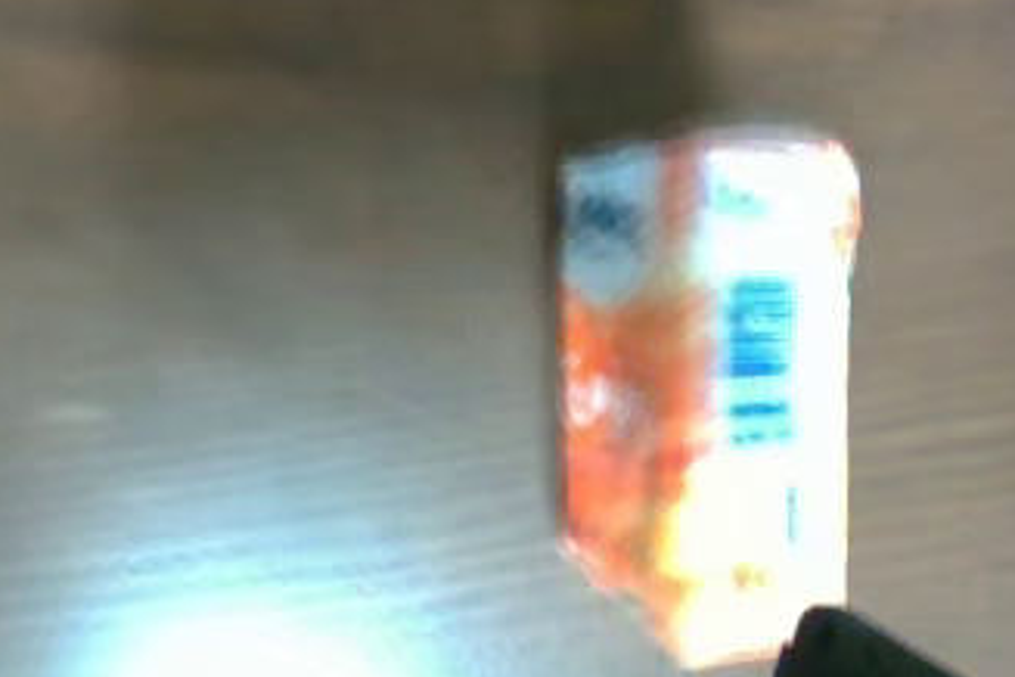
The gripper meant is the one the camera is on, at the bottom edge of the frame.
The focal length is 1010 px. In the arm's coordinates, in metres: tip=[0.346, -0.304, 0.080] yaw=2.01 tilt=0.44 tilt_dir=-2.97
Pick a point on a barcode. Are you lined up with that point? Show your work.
Barcode: at (762, 302)
Spot straight below the gripper: (299, 481)
Error right in the picture: about 0.054 m
Error up in the picture: about 0.033 m
Picture right, in the arm's axes = (cos(yaw), sin(yaw)) = (cos(2.01), sin(2.01)) = (-0.425, 0.905)
Picture up, in the arm's axes = (-sin(yaw), cos(yaw)) = (-0.905, -0.425)
Move = error right * picture right + error up * picture up = 0.054 * (-0.425, 0.905) + 0.033 * (-0.905, -0.425) = (-0.053, 0.035) m
Target = tip + move = (0.346, -0.304) + (-0.053, 0.035) = (0.293, -0.269) m
Length of the move = sqrt((-0.053)^2 + 0.035^2) = 0.064 m
Lined up (within 0.02 m)? 0.064 >= 0.02, so no
